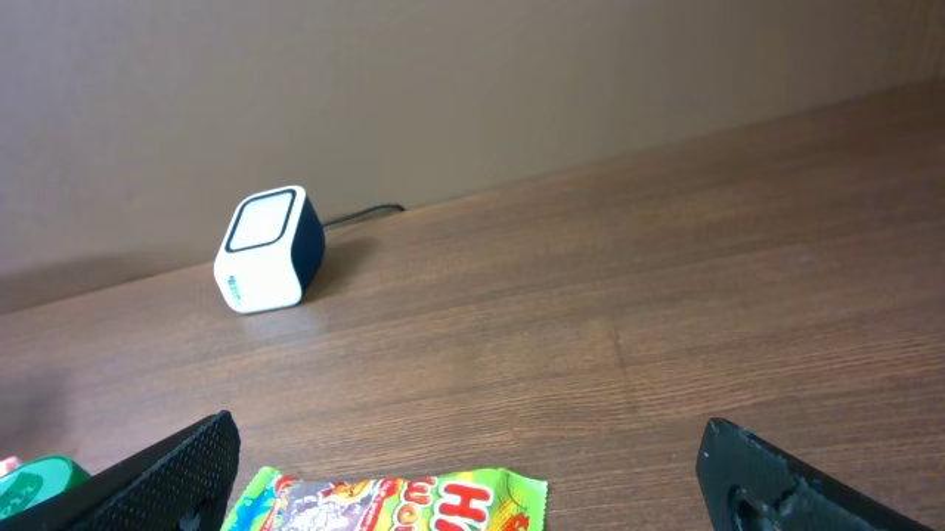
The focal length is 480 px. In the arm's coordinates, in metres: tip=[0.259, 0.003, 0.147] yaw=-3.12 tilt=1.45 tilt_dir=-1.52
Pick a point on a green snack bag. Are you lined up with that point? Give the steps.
Green snack bag: at (483, 500)
Where the gripper would land, going straight down: below the image
Error right in the image ≈ -0.029 m
Error up in the image ≈ 0.077 m
Image right, in the arm's axes = (cos(yaw), sin(yaw)) = (cos(-3.12), sin(-3.12)) = (-1.000, -0.022)
Image up, in the arm's axes = (-sin(yaw), cos(yaw)) = (0.022, -1.000)
Move = error right · image right + error up · image up = -0.029 · (-1.000, -0.022) + 0.077 · (0.022, -1.000) = (0.031, -0.076) m
New position = tip + move = (0.259, 0.003) + (0.031, -0.076) = (0.290, -0.073) m
Distance to move = √(0.031² + (-0.076)²) = 0.082 m
Lined up (within 0.02 m)? 0.082 ≥ 0.02, so no
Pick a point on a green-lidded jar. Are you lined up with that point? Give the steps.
Green-lidded jar: at (50, 474)
Where the gripper would land, going straight down: below the image
Error right in the image ≈ -0.241 m
Error up in the image ≈ 0.085 m
Image right, in the arm's axes = (cos(yaw), sin(yaw)) = (cos(-3.12), sin(-3.12)) = (-1.000, -0.022)
Image up, in the arm's axes = (-sin(yaw), cos(yaw)) = (0.022, -1.000)
Move = error right · image right + error up · image up = -0.241 · (-1.000, -0.022) + 0.085 · (0.022, -1.000) = (0.243, -0.080) m
New position = tip + move = (0.259, 0.003) + (0.243, -0.080) = (0.502, -0.077) m
Distance to move = √(0.243² + (-0.080)²) = 0.256 m
Lined up (within 0.02 m)? 0.256 ≥ 0.02, so no
